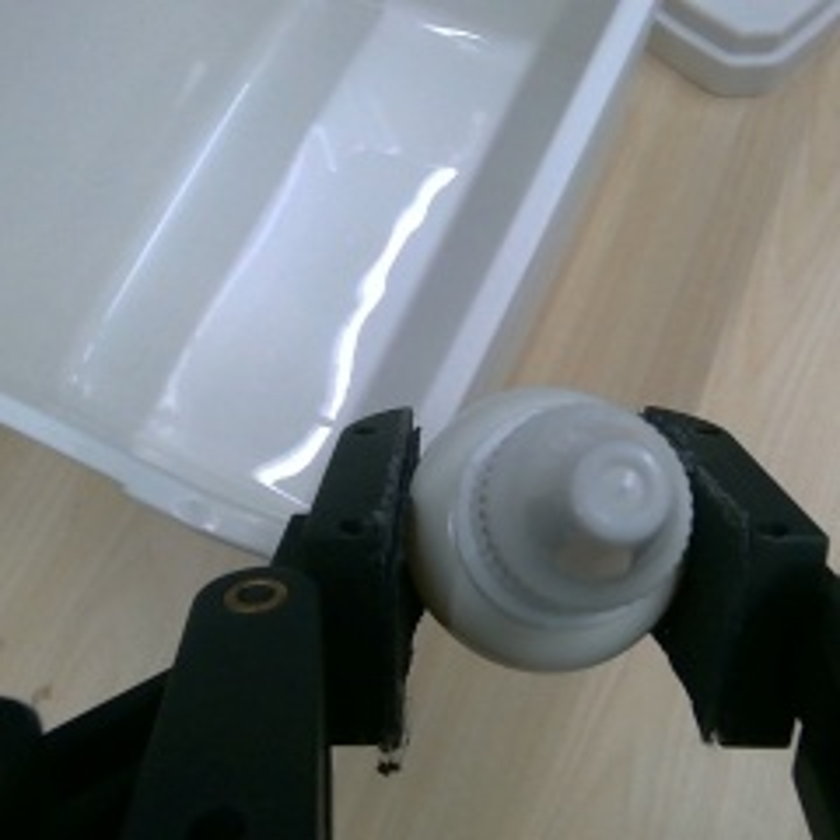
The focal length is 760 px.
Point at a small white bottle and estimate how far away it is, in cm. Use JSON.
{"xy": [551, 484], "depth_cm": 7.4}
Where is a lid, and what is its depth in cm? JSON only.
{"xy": [733, 43], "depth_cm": 29.4}
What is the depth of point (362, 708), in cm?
7.7
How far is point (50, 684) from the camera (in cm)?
26.8
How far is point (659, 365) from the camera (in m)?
0.284
